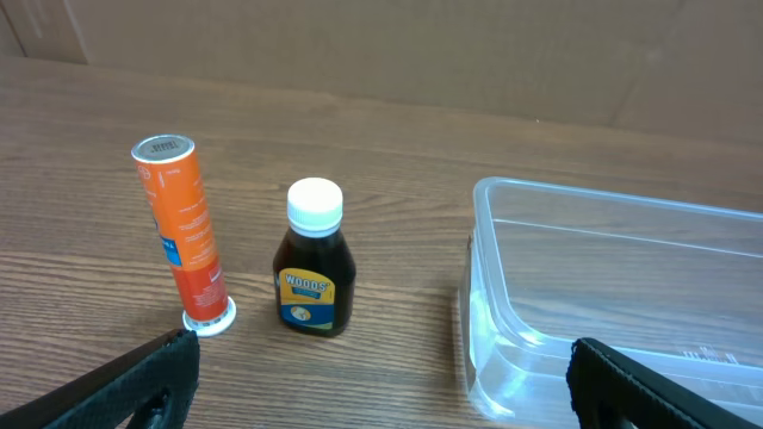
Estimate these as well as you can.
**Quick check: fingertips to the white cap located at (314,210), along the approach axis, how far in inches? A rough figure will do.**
4 inches

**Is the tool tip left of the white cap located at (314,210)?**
No

